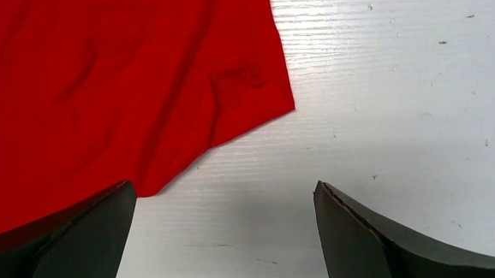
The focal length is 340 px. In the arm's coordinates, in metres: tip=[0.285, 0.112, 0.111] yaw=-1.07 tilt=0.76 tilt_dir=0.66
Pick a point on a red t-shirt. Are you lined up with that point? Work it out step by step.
Red t-shirt: pixel (121, 58)
Going straight down, the gripper lands at: (250, 157)
Gap right in the image ≈ -0.095 m
Gap up in the image ≈ 0.072 m
Image right, in the arm's axes = (cos(yaw), sin(yaw)) = (cos(-1.07), sin(-1.07)) = (0.480, -0.877)
Image up, in the arm's axes = (-sin(yaw), cos(yaw)) = (0.877, 0.480)
Move = gap right · image right + gap up · image up = -0.095 · (0.480, -0.877) + 0.072 · (0.877, 0.480) = (0.018, 0.118) m
Goal = tip + move = (0.285, 0.112) + (0.018, 0.118) = (0.303, 0.230) m
Length of the move = √(0.018² + 0.118²) = 0.119 m
Lined up (within 0.02 m)? 0.119 ≥ 0.02, so no
